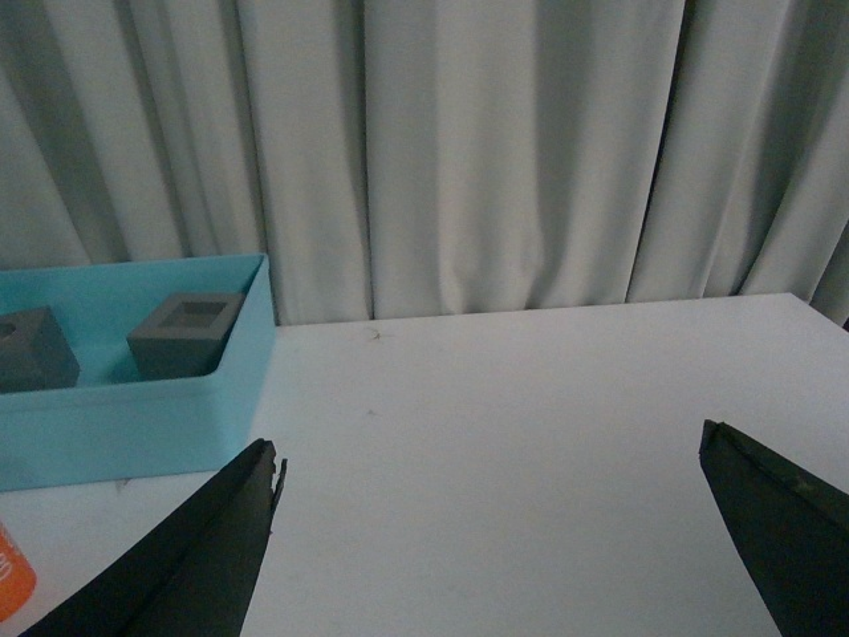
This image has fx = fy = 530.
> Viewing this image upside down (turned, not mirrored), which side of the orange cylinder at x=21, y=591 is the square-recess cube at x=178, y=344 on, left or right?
left
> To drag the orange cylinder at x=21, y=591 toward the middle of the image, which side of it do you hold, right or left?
right
